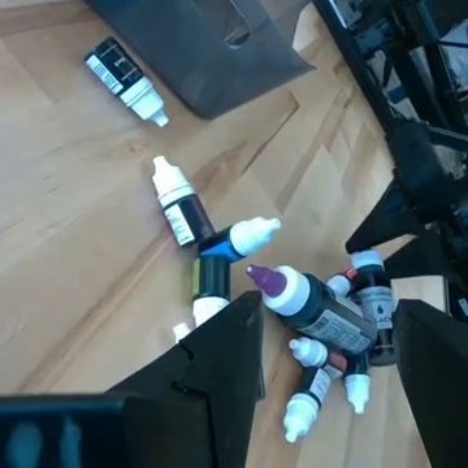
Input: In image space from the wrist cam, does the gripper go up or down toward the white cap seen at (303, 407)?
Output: Down, as the camera sees it.
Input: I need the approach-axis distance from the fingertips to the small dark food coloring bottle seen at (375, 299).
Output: Something like 0.143 meters.
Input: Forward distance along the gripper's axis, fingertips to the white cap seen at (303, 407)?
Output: 0.057 meters forward.
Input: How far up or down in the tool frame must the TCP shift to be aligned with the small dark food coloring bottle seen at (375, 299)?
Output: Go 0.074 meters down.
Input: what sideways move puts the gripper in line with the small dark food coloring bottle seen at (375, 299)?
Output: Something like 0.042 meters right.
